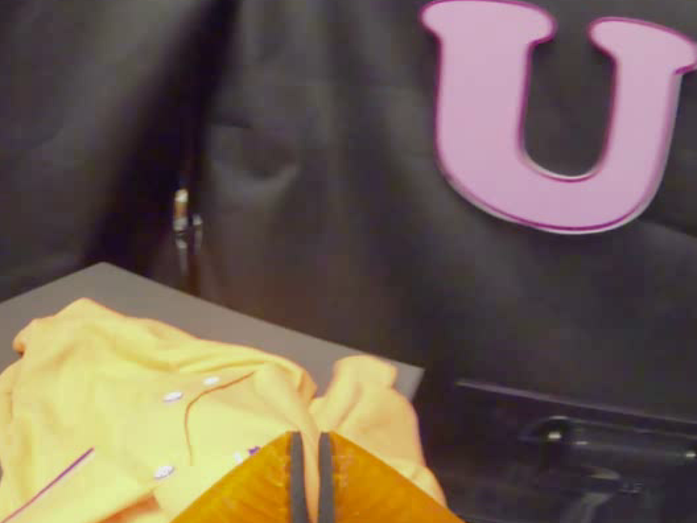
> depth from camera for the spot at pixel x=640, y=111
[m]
Depth: 0.332 m.
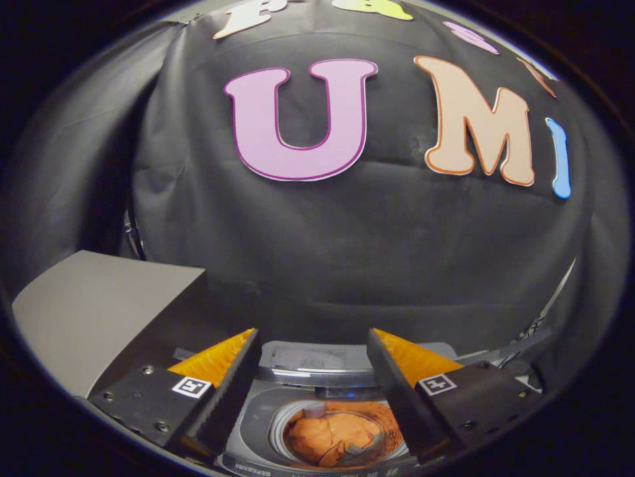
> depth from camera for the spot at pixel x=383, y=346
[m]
Depth: 0.115 m.
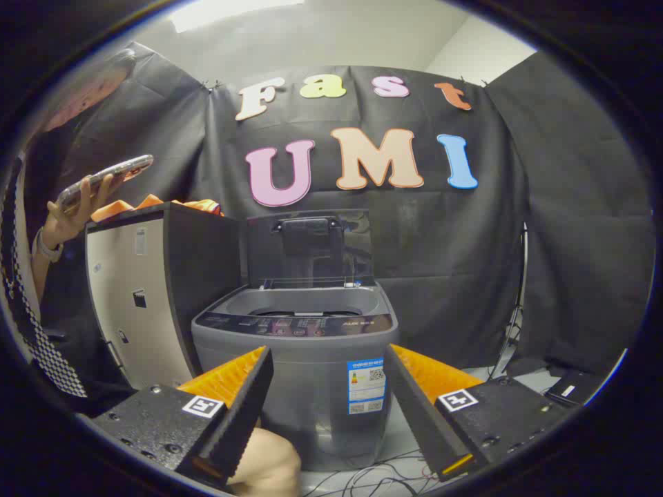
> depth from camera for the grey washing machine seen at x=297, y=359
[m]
Depth: 0.288 m.
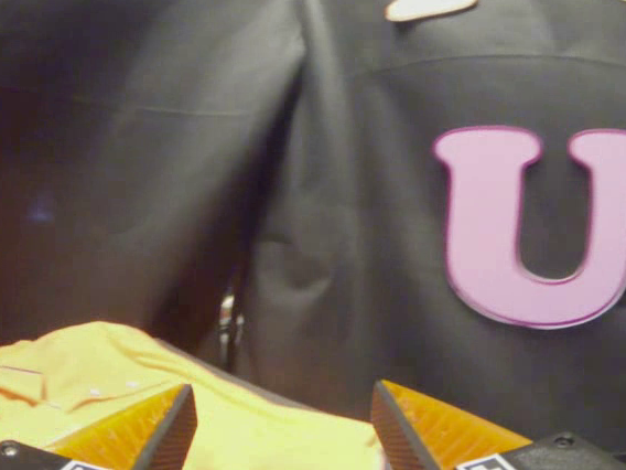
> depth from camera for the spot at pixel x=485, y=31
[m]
Depth: 0.410 m.
